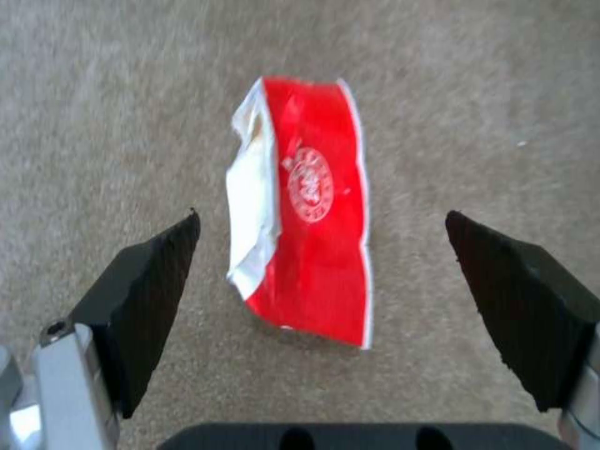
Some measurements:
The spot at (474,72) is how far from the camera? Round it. Approximately 12 in.
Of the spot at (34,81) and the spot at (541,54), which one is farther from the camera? The spot at (541,54).
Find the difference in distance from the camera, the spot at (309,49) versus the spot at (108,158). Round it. Approximately 2 in.
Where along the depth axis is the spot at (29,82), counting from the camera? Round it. Approximately 8 in.
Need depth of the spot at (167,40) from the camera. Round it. Approximately 10 in.
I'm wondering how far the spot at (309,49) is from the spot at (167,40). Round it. Approximately 5 in.
